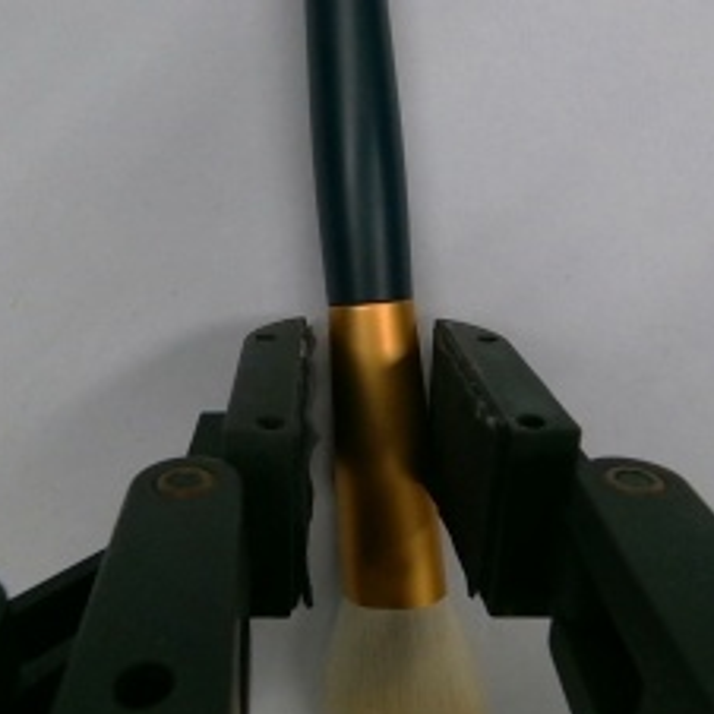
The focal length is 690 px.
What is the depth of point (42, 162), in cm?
10.3
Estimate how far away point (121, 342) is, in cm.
10.7
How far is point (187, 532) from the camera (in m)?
0.06
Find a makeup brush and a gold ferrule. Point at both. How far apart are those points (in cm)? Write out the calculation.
Makeup brush: pixel (402, 683), depth: about 9.4 cm
Gold ferrule: pixel (387, 513), depth: about 9.3 cm
Gap across the image: about 2.4 cm
Depth gap = 9.4 - 9.3 = 0.1 cm
Distance = sqrt(gap across the image^2 + depth gap^2) = sqrt(2.4^2 + 0.1^2) = 2.4 cm
